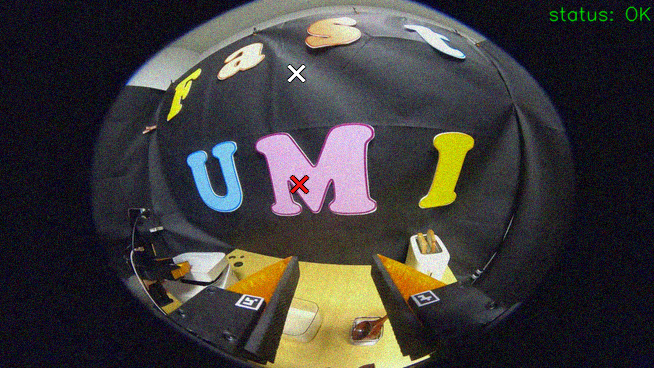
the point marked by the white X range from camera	391 mm
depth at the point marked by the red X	500 mm
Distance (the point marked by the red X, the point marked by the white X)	418 mm
